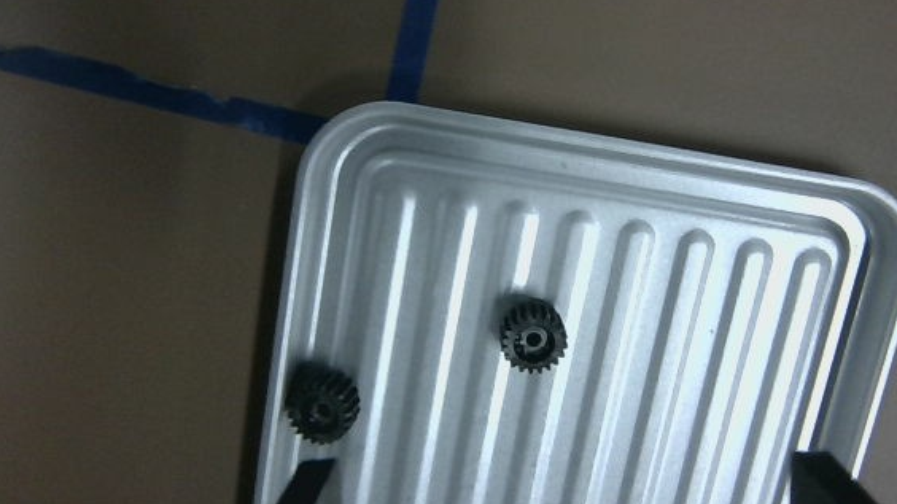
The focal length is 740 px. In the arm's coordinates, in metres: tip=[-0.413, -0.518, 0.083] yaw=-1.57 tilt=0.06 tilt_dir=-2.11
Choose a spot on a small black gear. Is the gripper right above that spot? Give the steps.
Small black gear: at (531, 333)
Where the gripper would land: (531, 352)
Offset right in the image ≈ 0.000 m
Offset up in the image ≈ 0.006 m
Image right, in the arm's axes = (cos(yaw), sin(yaw)) = (cos(-1.57), sin(-1.57)) = (0.001, -1.000)
Image up, in the arm's axes = (-sin(yaw), cos(yaw)) = (1.000, 0.001)
Move = offset right · image right + offset up · image up = 0.000 · (0.001, -1.000) + 0.006 · (1.000, 0.001) = (0.006, 0.000) m
New position = tip + move = (-0.413, -0.518) + (0.006, 0.000) = (-0.407, -0.518) m
Length of the move = √(0.006² + 0.000²) = 0.006 m
Lined up (within 0.02 m)? 0.006 < 0.02, so yes
